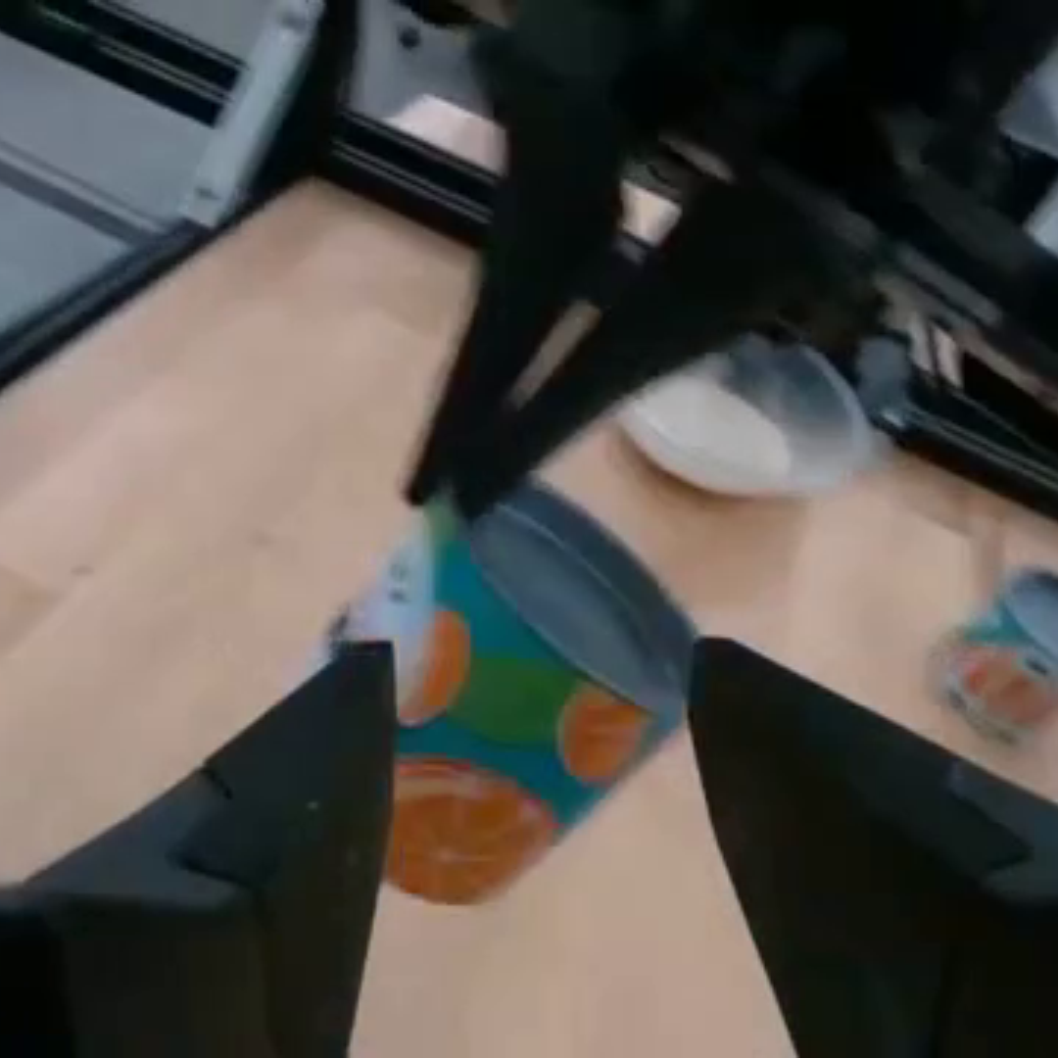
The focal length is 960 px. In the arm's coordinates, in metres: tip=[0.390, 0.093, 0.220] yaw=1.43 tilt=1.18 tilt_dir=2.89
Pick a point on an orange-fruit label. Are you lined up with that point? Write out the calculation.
Orange-fruit label: pixel (515, 692)
Where the gripper would land, going straight down: below the image
Gap right in the image ~ 0.007 m
Gap up in the image ~ 0.026 m
Image right, in the arm's axes = (cos(yaw), sin(yaw)) = (cos(1.43), sin(1.43)) = (0.140, 0.990)
Image up, in the arm's axes = (-sin(yaw), cos(yaw)) = (-0.990, 0.140)
Move = gap right * image right + gap up * image up = 0.007 * (0.140, 0.990) + 0.026 * (-0.990, 0.140) = (-0.025, 0.011) m
Target = tip + move = (0.390, 0.093) + (-0.025, 0.011) = (0.365, 0.104) m
Distance to move = sqrt((-0.025)**2 + 0.011**2) = 0.027 m
Lined up (within 0.02 m)? 0.027 >= 0.02, so no
